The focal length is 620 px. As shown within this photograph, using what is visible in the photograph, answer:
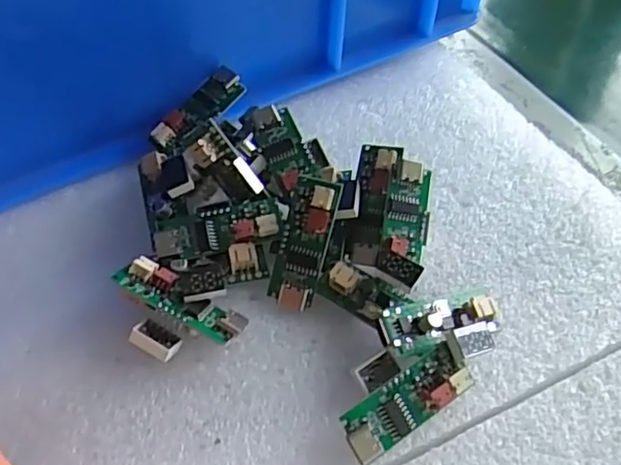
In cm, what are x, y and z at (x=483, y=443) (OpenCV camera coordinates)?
(4.5, 5.5, 16.2)

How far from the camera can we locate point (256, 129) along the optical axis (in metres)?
0.21

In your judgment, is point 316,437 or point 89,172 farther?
point 89,172

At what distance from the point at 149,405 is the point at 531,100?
24.4 cm

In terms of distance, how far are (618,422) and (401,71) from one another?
6.48 inches

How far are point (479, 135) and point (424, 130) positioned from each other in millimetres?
22

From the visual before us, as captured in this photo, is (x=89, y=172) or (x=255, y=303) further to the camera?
(x=89, y=172)

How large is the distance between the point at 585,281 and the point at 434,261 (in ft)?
0.16

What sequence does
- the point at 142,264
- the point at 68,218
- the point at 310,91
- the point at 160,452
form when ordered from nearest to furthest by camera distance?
the point at 160,452, the point at 142,264, the point at 68,218, the point at 310,91

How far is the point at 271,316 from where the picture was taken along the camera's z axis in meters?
0.18

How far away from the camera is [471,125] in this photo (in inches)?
9.80

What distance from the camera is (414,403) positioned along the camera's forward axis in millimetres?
163

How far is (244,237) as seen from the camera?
0.622 feet

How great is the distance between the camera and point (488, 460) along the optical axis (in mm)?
160

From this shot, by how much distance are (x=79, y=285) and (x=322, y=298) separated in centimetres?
7.6

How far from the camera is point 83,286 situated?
0.19m

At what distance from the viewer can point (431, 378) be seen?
0.17 meters

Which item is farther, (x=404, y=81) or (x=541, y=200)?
(x=404, y=81)

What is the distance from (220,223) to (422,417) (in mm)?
83

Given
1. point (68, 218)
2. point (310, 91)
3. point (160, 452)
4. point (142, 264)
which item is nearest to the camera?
point (160, 452)

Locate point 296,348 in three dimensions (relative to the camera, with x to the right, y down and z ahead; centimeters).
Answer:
(-0.4, 3.3, 17.8)

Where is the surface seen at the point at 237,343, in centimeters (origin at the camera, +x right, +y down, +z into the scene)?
(-2.1, 3.2, 17.8)

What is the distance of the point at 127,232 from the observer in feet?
0.67
